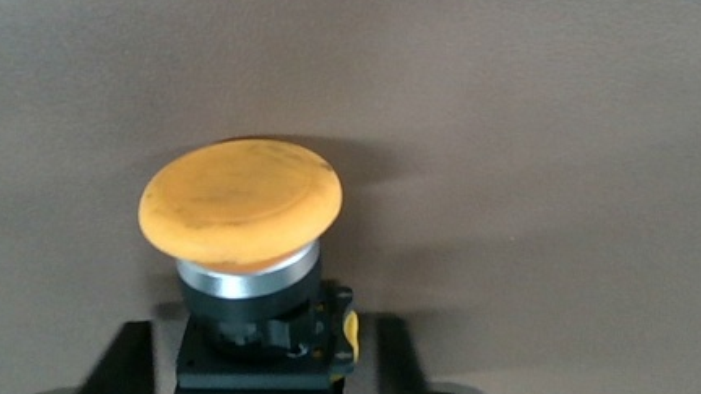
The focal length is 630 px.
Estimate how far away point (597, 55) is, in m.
0.125
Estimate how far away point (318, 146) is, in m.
0.136
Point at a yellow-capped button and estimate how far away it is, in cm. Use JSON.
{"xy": [237, 205], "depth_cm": 11.5}
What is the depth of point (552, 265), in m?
0.144
